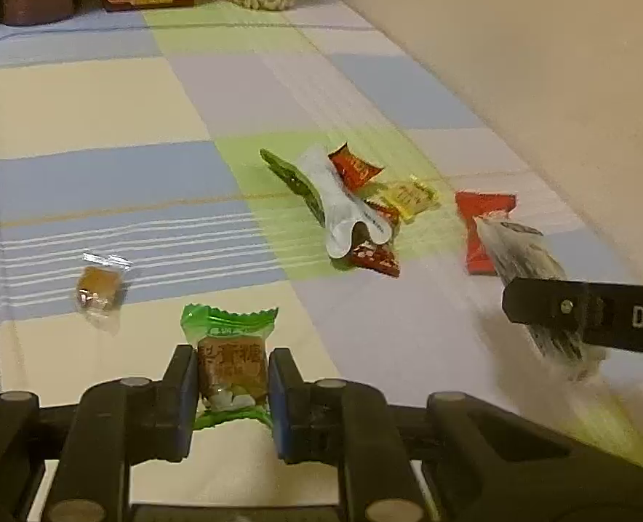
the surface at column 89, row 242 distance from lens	0.309 m.
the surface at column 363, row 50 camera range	0.596 m.
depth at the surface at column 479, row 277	0.371 m.
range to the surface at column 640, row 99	0.384 m.
